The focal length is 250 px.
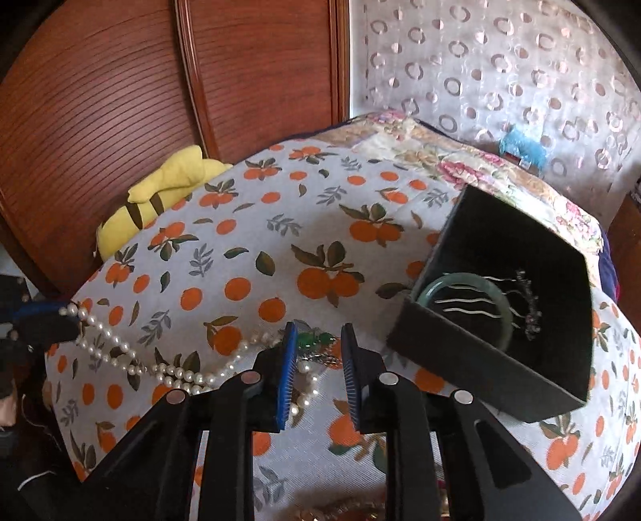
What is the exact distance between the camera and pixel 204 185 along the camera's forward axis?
280 millimetres

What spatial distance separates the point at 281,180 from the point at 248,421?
0.257 meters

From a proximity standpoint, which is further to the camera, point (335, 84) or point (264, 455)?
point (335, 84)

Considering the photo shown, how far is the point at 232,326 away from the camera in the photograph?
162 millimetres

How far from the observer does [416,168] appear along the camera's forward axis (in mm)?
838

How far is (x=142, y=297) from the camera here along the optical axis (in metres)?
0.180

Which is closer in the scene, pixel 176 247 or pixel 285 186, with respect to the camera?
pixel 176 247

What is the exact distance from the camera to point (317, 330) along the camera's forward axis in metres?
0.158

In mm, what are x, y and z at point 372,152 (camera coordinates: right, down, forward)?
(205, -456, 864)

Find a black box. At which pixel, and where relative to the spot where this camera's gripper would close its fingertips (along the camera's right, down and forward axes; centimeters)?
[504, 305], offset (12.6, -1.3, 0.4)

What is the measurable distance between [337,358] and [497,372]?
0.094 metres

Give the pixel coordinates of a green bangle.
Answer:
[469, 295]

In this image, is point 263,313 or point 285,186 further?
point 285,186

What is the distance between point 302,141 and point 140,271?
0.934 ft

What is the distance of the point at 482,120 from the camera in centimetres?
126.3

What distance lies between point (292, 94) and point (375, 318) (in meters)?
1.022

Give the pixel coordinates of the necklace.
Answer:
(125,346)

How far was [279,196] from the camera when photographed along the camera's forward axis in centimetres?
24.9

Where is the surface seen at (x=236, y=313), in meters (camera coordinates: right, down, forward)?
(-0.059, 0.031, 0.168)

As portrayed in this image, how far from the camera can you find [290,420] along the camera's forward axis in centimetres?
12.3
